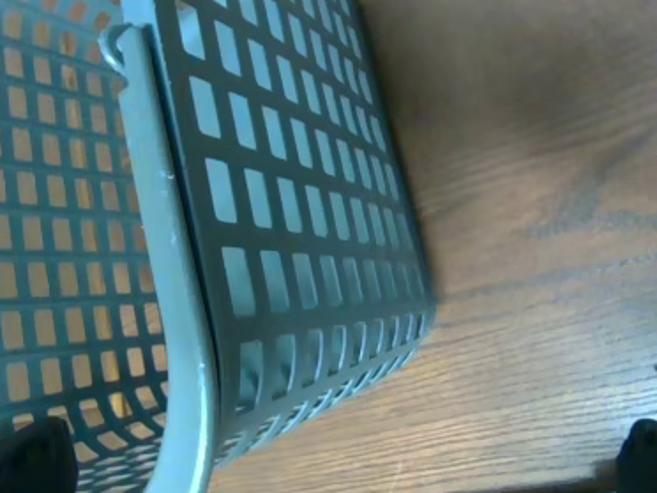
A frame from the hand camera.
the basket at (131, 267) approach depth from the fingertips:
352 mm
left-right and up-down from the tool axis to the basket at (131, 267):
176 mm left, 154 mm down
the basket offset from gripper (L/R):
176 mm left
